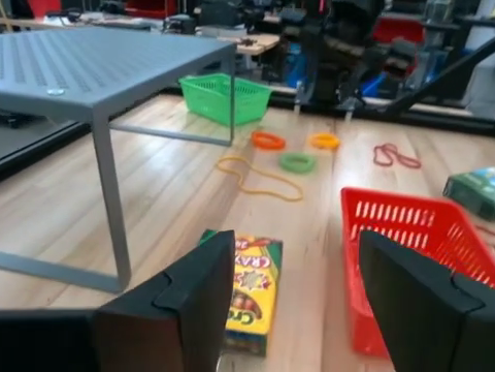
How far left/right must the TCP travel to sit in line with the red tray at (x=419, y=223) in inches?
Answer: Maybe 5.4 in to the right.
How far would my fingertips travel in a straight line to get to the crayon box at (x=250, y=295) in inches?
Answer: It's 5.8 in.
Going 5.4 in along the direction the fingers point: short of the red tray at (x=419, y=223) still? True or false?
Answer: true
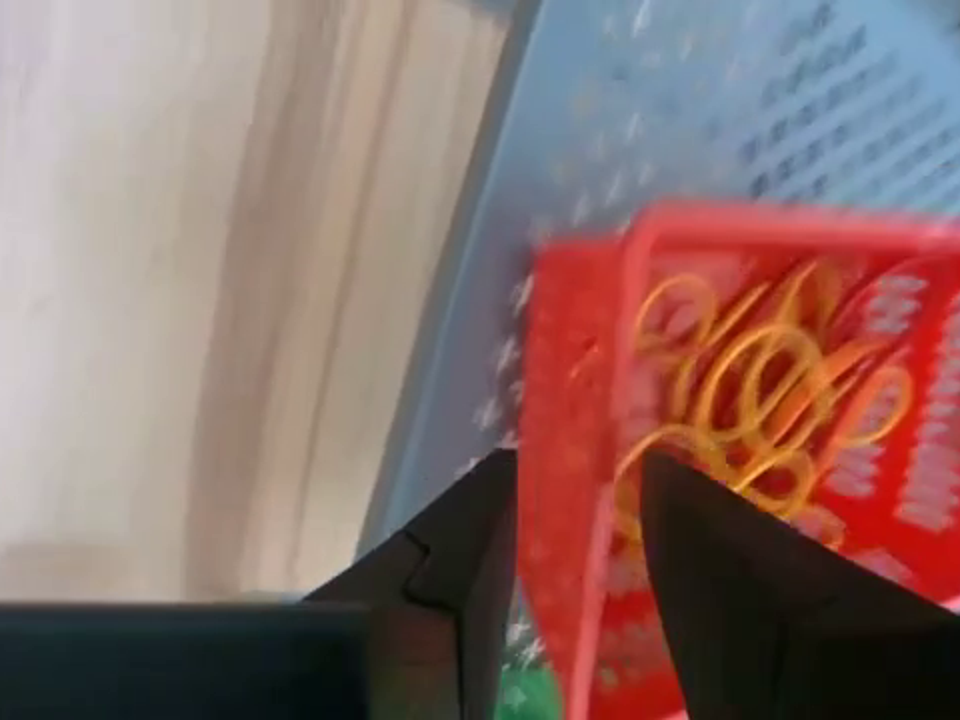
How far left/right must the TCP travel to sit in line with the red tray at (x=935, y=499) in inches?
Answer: Maybe 4.7 in to the right.
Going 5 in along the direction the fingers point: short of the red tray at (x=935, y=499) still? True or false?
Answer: false
